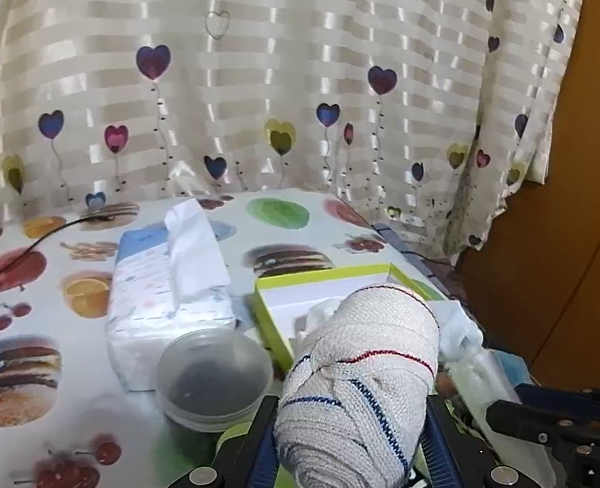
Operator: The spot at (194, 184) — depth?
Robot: 26.7 in.
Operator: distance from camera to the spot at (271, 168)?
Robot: 29.0 in.
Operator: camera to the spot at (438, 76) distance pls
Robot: 29.6 in.
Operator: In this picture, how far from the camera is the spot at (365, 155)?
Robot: 32.0 in.
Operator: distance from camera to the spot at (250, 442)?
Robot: 3.3 in.
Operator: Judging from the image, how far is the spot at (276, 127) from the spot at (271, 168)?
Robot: 3.3 in.
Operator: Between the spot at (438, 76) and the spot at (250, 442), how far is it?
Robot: 34.1 in.
